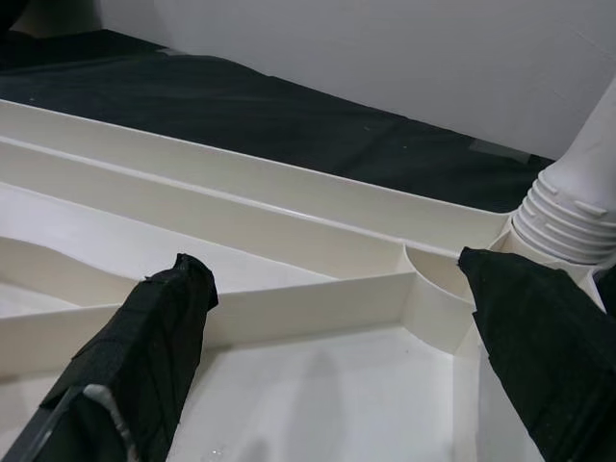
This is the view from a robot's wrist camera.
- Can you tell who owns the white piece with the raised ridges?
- No, I can't tell who owns it from the picture.
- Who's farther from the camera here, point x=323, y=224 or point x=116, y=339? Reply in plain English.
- From the camera's viewpoint, the farther of point x=323, y=224 and point x=116, y=339 is point x=323, y=224.
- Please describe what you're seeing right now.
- I see my two black-wrapped gripper fingers over a white piece with raised ridges, with a white ringed cylinder at the right and dark cloth by a pale wall behind.
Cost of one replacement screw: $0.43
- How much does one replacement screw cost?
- It costs $0.43.
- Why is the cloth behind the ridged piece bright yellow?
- It isn't yellow; it's dark, nearly black.
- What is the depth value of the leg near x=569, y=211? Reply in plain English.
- From the viewpoint of this photo, the leg near x=569, y=211 is 7.6 inches away.
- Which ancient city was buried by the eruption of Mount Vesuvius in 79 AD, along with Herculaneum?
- Pompeii was buried by that eruption.
